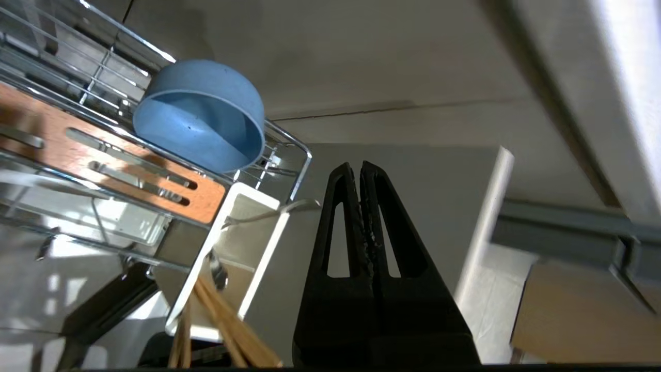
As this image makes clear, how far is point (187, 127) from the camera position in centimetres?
35.2

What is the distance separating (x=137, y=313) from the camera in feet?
2.05

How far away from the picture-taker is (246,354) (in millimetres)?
332

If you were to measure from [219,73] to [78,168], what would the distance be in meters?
0.14

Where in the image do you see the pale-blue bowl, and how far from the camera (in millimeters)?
[201,124], 359 millimeters

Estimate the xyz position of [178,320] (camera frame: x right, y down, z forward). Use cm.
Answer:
(-14.9, 13.1, 33.5)

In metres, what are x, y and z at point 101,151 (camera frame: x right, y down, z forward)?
(-0.192, -0.031, 0.286)

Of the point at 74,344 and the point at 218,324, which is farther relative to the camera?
the point at 74,344

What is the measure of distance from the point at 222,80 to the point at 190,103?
8.0 centimetres

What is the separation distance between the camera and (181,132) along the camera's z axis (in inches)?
13.61

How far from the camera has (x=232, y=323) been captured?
35.4 centimetres

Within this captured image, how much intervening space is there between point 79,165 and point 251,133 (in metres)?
0.15

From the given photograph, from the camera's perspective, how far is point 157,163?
31.1 cm

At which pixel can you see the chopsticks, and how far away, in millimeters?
[226, 330], 353 millimeters

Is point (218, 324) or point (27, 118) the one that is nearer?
point (27, 118)

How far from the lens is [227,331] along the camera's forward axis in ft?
1.15

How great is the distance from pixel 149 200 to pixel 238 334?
0.16 meters

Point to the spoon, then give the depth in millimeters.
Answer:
[266, 216], 410 millimeters

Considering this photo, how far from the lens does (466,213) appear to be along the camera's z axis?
278 millimetres
